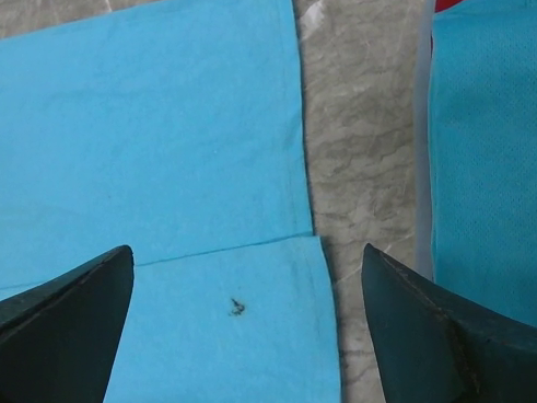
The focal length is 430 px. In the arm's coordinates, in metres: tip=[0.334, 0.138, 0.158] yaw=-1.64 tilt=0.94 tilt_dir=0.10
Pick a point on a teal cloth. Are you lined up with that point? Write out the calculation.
Teal cloth: pixel (515, 92)
Going straight down, the gripper lands at: (303, 242)
Error right in the image ≈ 0.104 m
Error up in the image ≈ 0.068 m
Image right, in the arm's axes = (cos(yaw), sin(yaw)) = (cos(-1.64), sin(-1.64)) = (-0.069, -0.998)
Image up, in the arm's axes = (-sin(yaw), cos(yaw)) = (0.998, -0.069)
Move = error right · image right + error up · image up = 0.104 · (-0.069, -0.998) + 0.068 · (0.998, -0.069) = (0.061, -0.108) m
Target = tip + move = (0.334, 0.138) + (0.061, -0.108) = (0.395, 0.030) m
Distance to move = √(0.061² + (-0.108)²) = 0.124 m
Lined up (within 0.02 m)? 0.124 ≥ 0.02, so no
